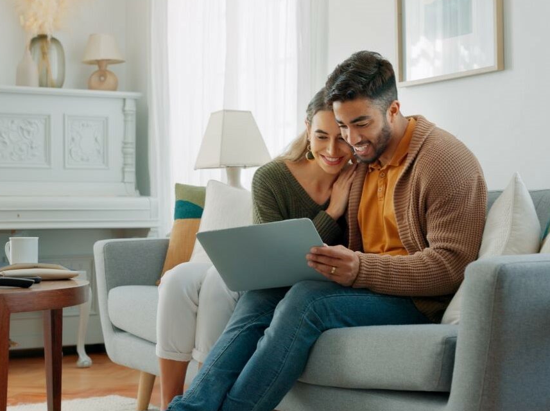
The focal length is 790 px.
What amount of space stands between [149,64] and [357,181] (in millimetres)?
2345

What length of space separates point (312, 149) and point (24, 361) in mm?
2241

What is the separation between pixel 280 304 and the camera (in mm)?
1892

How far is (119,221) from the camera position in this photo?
3891mm

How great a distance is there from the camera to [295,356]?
1823 mm

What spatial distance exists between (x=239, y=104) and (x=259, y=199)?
1384 millimetres

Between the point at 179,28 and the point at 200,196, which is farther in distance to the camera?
the point at 179,28

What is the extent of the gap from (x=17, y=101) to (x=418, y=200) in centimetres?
274

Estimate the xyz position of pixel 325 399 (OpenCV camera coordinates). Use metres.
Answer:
(0.12, 0.46, 1.87)

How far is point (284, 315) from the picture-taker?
72.4 inches

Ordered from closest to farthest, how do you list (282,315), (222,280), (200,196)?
(282,315), (222,280), (200,196)

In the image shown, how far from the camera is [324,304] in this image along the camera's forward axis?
6.11 feet

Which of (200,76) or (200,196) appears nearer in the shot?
(200,196)

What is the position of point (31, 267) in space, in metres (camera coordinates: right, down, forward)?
(-0.71, 0.18, 2.30)

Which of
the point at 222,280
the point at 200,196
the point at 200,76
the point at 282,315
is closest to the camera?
the point at 282,315

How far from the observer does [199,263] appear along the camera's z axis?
7.82 feet

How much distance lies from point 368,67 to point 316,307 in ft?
2.18

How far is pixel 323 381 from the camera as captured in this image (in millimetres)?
1853

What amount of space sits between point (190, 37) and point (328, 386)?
8.38 ft

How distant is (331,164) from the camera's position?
2.30 meters

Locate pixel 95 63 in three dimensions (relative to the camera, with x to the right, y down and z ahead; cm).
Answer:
(-100, -79, 439)

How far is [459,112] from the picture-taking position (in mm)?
2669
